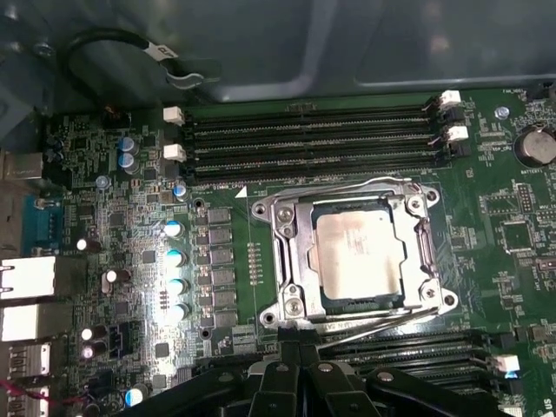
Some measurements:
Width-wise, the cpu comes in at 4.6 centimeters.
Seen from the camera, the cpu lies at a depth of 17.5 centimeters.
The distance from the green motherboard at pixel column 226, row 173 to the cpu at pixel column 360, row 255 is 8.3 centimeters.
